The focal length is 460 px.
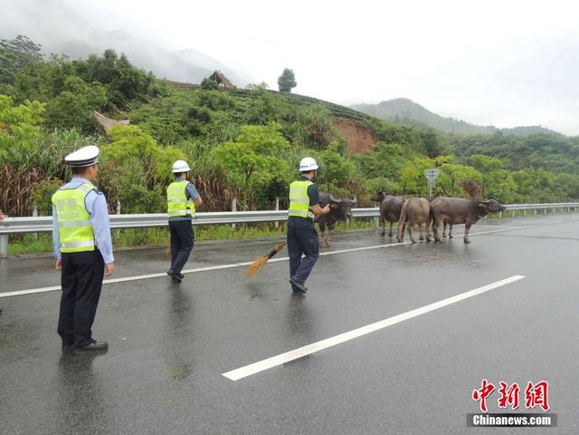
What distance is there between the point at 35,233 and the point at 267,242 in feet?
18.1

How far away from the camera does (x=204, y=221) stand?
11.9 m

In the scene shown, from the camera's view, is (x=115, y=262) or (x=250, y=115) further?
(x=250, y=115)

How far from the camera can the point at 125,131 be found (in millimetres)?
12875

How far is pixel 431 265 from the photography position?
29.9ft

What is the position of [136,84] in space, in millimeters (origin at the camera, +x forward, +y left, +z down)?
(43406, 14605, -12623)

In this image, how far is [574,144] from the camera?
7606cm

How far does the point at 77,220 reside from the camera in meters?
4.11

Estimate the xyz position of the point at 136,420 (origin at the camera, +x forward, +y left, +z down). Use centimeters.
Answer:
(293, 99, 130)

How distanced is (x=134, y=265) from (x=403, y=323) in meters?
5.28

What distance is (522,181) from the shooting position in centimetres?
3809

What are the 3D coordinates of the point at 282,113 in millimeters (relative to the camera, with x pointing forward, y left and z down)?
(37625, 560, -8552)

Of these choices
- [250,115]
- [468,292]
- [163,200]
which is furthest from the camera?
[250,115]

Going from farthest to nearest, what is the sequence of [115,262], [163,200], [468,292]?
[163,200] → [115,262] → [468,292]

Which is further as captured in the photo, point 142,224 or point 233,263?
point 142,224

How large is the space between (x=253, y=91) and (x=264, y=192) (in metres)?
40.3

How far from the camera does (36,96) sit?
1368 inches

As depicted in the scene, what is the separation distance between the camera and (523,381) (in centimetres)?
357

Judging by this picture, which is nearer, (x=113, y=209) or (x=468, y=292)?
(x=468, y=292)

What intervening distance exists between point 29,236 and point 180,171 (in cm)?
569

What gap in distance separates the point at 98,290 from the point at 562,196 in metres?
47.9

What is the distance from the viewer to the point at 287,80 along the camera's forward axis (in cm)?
7400

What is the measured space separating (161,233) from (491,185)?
25.7 metres
